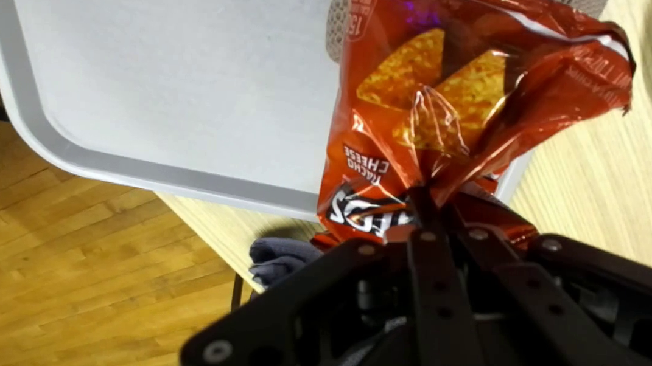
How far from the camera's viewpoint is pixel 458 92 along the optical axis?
13.9 cm

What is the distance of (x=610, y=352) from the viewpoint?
0.074m

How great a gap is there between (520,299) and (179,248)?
1.588m

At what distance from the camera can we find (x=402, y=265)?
118mm

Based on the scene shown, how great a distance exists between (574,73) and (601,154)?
0.246m

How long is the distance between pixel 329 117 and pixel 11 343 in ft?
7.813

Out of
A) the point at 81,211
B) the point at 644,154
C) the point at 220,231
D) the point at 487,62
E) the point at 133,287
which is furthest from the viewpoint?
the point at 133,287

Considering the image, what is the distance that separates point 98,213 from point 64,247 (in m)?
0.256

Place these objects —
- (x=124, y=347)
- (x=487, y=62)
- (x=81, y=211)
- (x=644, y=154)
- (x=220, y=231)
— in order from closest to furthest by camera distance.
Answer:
(x=487, y=62) < (x=644, y=154) < (x=220, y=231) < (x=81, y=211) < (x=124, y=347)

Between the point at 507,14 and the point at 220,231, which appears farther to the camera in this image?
the point at 220,231

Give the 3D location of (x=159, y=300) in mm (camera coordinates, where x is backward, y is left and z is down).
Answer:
(-1760, 640, 452)

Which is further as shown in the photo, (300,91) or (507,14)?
(300,91)

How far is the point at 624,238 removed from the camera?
38.1cm

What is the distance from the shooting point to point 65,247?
164.0 cm

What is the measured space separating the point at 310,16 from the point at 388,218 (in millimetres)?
192

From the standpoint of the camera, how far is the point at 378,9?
0.147 metres

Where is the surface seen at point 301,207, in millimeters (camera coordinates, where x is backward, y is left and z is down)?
(-392, 22, 21)

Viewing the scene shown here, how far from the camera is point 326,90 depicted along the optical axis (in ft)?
1.098

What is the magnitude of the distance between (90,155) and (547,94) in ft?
1.257

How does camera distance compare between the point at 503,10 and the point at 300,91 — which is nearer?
the point at 503,10

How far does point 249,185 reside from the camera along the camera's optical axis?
0.397 m

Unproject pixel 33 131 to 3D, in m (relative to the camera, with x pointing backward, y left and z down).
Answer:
(-0.383, 0.244, -0.044)

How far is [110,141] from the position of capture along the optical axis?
0.394 m
